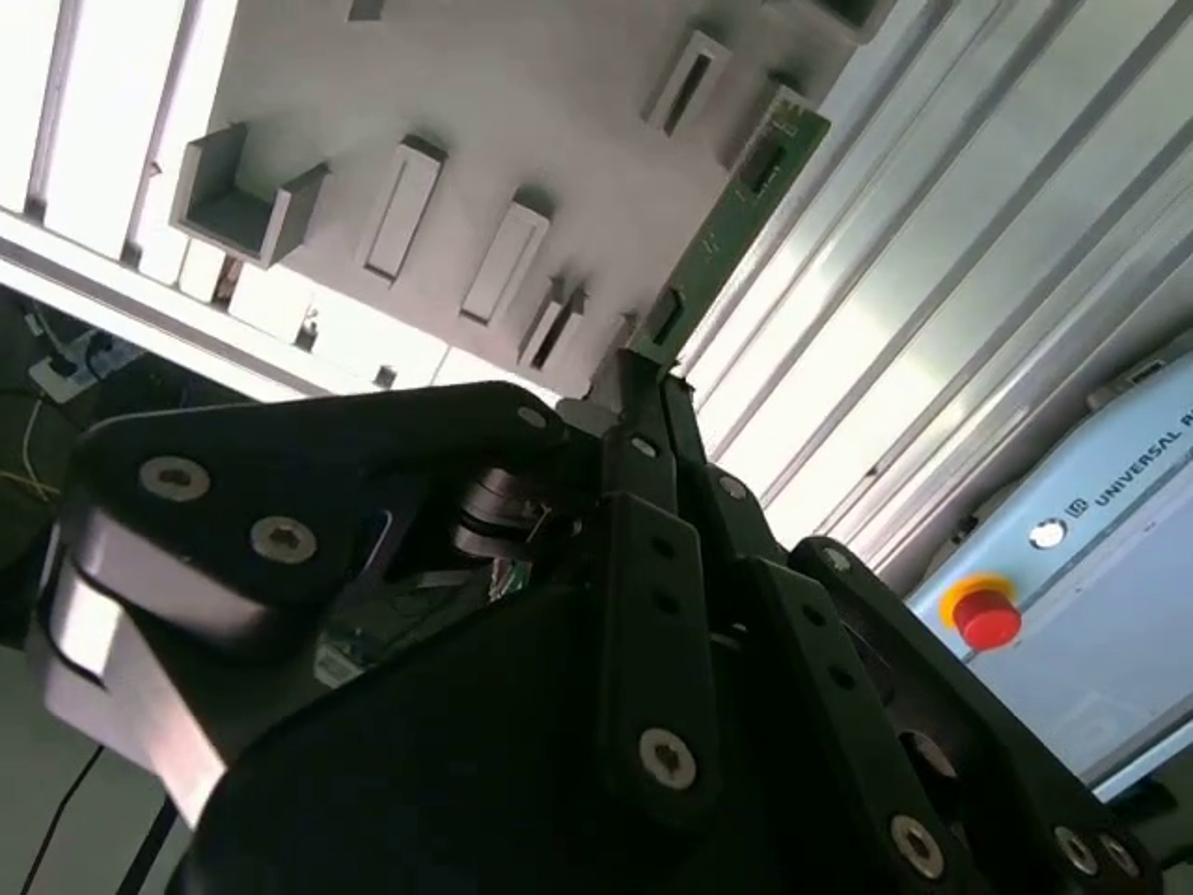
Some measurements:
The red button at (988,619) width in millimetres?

28

